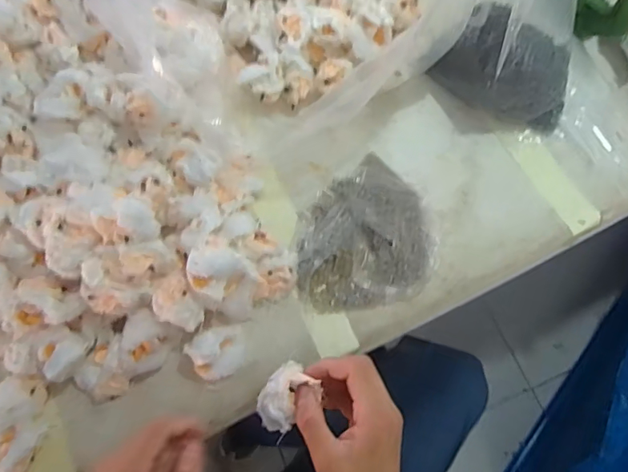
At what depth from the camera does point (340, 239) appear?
562 millimetres

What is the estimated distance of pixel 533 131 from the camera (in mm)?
620

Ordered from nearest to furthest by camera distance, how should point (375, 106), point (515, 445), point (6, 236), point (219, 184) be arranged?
point (6, 236)
point (219, 184)
point (375, 106)
point (515, 445)

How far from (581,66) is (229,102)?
439 mm

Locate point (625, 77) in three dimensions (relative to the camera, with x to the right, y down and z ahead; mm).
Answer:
(401, -205, 644)

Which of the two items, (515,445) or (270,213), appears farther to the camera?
(515,445)

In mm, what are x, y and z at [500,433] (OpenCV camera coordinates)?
(428, 455, 1152)

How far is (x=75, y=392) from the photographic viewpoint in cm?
51.5

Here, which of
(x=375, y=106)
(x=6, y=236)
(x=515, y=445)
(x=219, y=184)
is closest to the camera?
(x=6, y=236)

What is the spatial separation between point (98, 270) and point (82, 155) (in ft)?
0.432

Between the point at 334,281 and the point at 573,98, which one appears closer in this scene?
the point at 334,281

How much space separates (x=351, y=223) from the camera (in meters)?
0.564

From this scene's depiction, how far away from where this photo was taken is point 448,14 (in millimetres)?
586

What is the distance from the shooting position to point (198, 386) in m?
0.528

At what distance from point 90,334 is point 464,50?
20.30 inches

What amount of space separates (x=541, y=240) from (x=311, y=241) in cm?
26.5

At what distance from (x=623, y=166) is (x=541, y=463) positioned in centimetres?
69.3

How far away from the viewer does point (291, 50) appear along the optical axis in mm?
596

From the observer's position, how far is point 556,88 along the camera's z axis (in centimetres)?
58.7

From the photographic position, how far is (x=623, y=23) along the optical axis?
1.920 ft

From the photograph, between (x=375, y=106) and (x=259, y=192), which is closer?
(x=259, y=192)

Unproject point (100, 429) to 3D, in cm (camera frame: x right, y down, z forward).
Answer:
(-21.5, 19.5, 50.6)

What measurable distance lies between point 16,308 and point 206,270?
0.592ft
